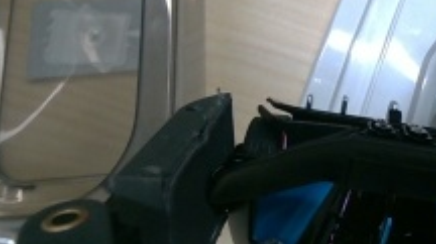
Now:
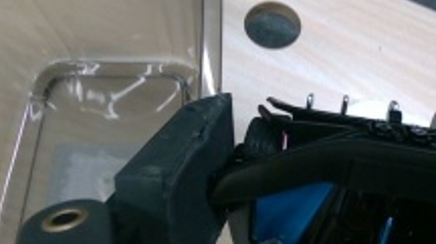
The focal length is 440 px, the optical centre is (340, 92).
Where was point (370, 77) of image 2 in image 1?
out of view
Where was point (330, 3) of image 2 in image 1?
out of view
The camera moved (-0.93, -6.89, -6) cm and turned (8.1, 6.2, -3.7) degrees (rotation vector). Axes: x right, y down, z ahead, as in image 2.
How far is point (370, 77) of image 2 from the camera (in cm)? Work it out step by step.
In image 1: out of view, so can't triangulate
Depth by eye ~ 38.2 cm
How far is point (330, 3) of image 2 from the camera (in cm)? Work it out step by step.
In image 1: out of view, so can't triangulate
Depth by eye ~ 40.7 cm
